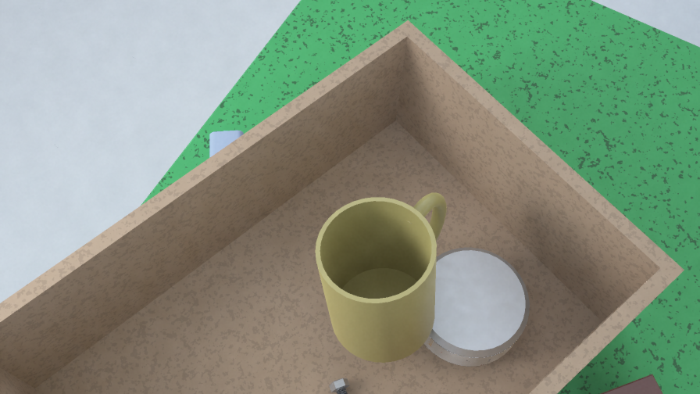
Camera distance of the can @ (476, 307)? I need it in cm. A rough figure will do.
56 cm
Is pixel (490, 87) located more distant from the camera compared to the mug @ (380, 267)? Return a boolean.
true
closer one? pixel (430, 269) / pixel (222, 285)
pixel (430, 269)
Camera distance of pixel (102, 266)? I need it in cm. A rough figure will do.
50 cm
